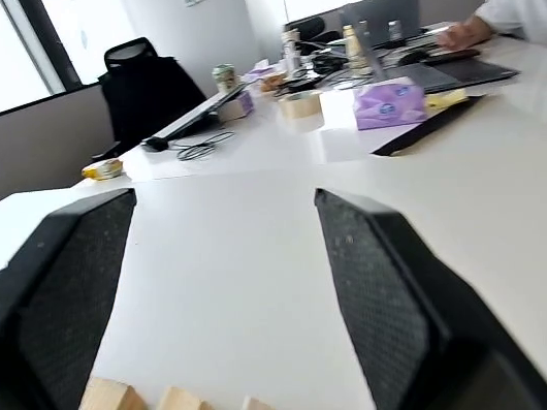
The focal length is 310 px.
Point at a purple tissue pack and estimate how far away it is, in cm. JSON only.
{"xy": [392, 102], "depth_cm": 56.2}
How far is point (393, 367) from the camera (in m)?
0.061
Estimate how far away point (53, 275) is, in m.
0.062
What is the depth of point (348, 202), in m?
0.080
